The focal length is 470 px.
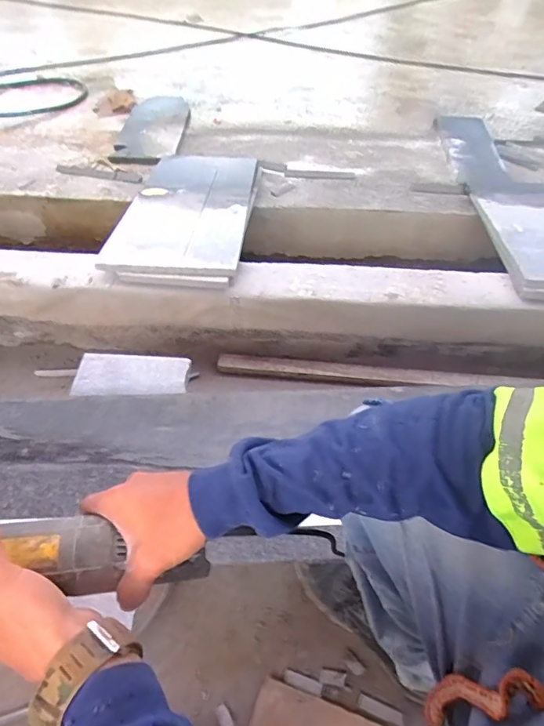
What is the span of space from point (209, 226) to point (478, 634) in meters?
0.926

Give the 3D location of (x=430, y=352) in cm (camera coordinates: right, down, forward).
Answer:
(36.7, -2.4, 108.9)

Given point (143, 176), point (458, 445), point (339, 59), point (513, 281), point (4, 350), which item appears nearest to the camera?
point (458, 445)

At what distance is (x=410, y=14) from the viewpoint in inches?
87.55

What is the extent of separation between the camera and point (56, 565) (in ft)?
1.122

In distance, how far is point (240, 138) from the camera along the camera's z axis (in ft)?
4.908

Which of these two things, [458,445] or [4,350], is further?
[4,350]

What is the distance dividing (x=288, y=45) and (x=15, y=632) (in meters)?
2.246

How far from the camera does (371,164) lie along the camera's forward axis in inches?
54.91

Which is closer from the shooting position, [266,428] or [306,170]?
[266,428]

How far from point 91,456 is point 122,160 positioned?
100.1 centimetres

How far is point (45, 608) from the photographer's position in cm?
30.9

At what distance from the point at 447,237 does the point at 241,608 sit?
104.3 centimetres

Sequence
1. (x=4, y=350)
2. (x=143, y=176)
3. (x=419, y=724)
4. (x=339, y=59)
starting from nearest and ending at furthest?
(x=419, y=724) < (x=4, y=350) < (x=143, y=176) < (x=339, y=59)

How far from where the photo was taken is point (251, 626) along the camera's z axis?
2.501 ft

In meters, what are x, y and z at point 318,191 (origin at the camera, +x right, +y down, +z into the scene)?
(0.127, -0.466, 1.280)

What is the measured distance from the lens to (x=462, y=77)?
68.84 inches

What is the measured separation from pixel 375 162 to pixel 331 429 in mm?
1256

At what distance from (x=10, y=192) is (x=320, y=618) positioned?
127.3 centimetres

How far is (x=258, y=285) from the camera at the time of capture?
39.38 inches

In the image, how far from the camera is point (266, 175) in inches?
53.28

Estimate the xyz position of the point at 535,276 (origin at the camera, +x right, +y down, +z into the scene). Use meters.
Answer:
(0.531, -0.174, 0.948)

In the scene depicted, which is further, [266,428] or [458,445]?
[266,428]
